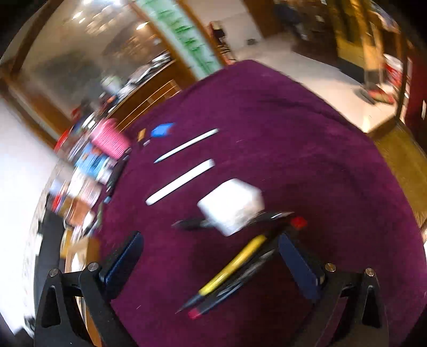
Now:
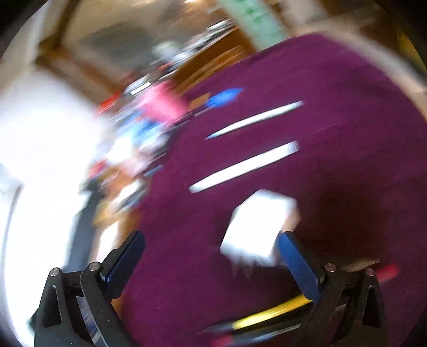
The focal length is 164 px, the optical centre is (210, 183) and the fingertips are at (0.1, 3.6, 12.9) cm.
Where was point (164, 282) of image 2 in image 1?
[136, 285]
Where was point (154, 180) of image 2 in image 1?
[112, 204]
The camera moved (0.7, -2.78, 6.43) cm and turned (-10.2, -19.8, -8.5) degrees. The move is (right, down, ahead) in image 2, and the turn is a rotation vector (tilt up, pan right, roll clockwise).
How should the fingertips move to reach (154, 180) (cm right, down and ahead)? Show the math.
Same point in image 1: (112, 204)
Lens distortion: too large to triangulate
Estimated depth: about 35.9 cm
Right of the camera: about -12.9 cm
Down from the camera: about -0.8 cm
From the fingertips = (right, down, depth) - fingertips = (-12.9, -0.8, 35.9) - (0.1, 3.6, 12.9) = (-13.0, -4.4, 23.0) cm
Is that point where the fingertips would close? no
